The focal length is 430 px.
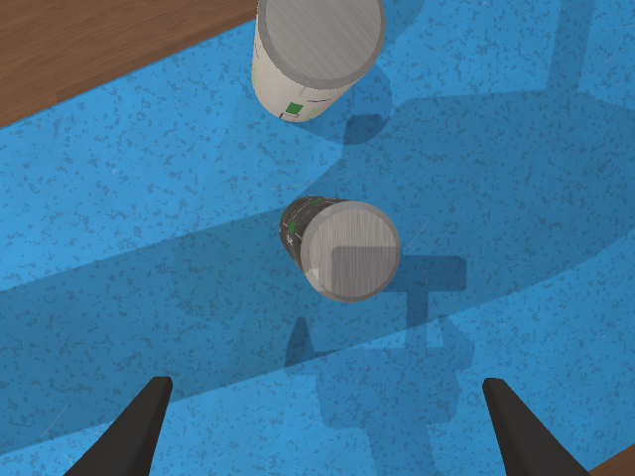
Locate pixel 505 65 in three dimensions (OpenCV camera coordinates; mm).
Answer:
(158, -144, 361)

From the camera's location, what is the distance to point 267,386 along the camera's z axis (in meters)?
0.357

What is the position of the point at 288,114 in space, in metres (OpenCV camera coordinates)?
(-0.021, -0.087, 0.304)

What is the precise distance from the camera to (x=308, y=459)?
37.1 cm

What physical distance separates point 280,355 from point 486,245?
0.202 metres

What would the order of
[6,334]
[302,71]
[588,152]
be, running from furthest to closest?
[588,152] > [6,334] > [302,71]

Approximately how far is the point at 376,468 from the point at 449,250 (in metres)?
0.205

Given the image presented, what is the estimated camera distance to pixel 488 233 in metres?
0.376

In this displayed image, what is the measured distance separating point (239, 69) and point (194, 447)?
11.94 inches

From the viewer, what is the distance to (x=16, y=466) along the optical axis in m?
0.330

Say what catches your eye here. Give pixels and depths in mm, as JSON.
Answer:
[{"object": "can", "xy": [341, 246], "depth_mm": 215}]

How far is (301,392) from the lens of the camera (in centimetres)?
36.3

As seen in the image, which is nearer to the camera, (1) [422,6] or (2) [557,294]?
(1) [422,6]

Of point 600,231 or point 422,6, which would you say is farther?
point 600,231

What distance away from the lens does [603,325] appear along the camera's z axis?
408 millimetres

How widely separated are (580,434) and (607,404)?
0.040m

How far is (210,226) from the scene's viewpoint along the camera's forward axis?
1.096ft

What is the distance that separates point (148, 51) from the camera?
877mm
